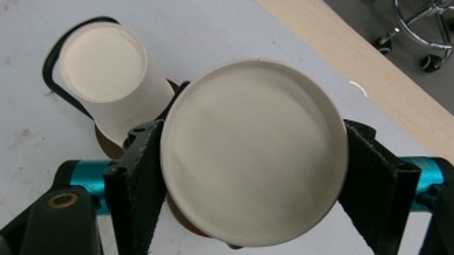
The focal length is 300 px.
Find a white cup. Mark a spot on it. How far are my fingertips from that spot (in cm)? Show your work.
Where the fingertips would meet: pixel (248, 174), depth ≈ 11.2 cm
White cup: pixel (114, 80), depth ≈ 18.6 cm
Forward = object depth - fingertip depth = 18.6 - 11.2 = 7.4 cm
Right of the fingertips ≈ -7.8 cm
Down from the fingertips ≈ -5.5 cm
Straight-line distance = √(forward² + right² + down²) = √(7.4² + (-7.8)² + (-5.5)²) = 12.1 cm
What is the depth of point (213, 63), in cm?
34.7
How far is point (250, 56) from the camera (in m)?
0.35
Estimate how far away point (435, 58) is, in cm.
101.5
